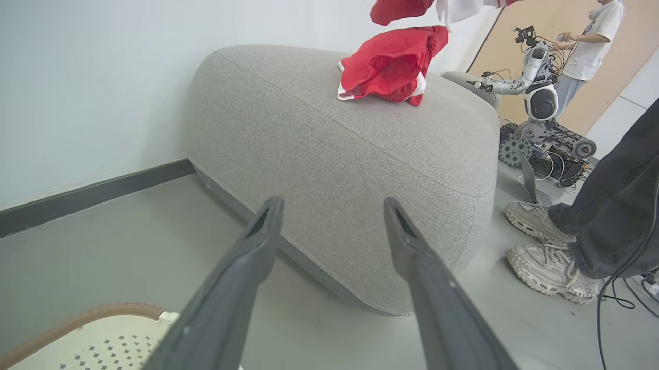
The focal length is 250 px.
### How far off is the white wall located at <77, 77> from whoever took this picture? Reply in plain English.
The white wall located at <77, 77> appears at a camera distance of 34.5cm.

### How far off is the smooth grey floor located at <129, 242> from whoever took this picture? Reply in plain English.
The smooth grey floor located at <129, 242> appears at a camera distance of 43.4cm.

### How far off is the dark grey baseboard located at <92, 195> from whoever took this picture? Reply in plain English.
The dark grey baseboard located at <92, 195> appears at a camera distance of 45.3cm.

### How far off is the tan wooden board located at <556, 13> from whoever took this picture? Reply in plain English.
The tan wooden board located at <556, 13> appears at a camera distance of 186.5cm.

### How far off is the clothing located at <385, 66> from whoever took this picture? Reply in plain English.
The clothing located at <385, 66> appears at a camera distance of 35.4cm.

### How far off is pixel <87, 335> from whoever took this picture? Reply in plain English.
Pixel <87, 335> appears at a camera distance of 22.5cm.

